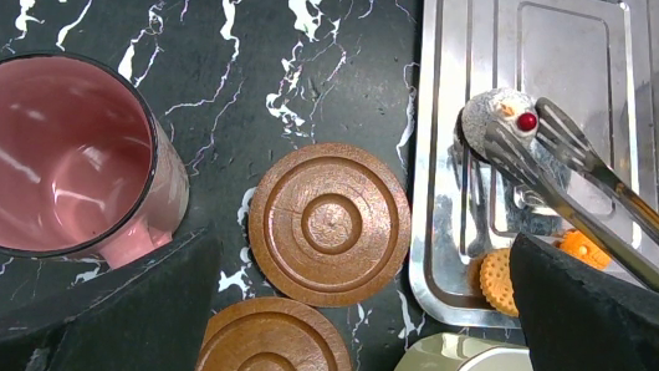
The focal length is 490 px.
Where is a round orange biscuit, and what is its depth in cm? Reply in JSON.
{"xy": [495, 270], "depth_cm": 33.8}
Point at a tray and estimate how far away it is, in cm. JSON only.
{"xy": [570, 11], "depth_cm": 41.6}
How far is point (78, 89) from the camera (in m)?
0.227
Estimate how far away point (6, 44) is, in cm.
30.9
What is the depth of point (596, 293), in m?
0.095
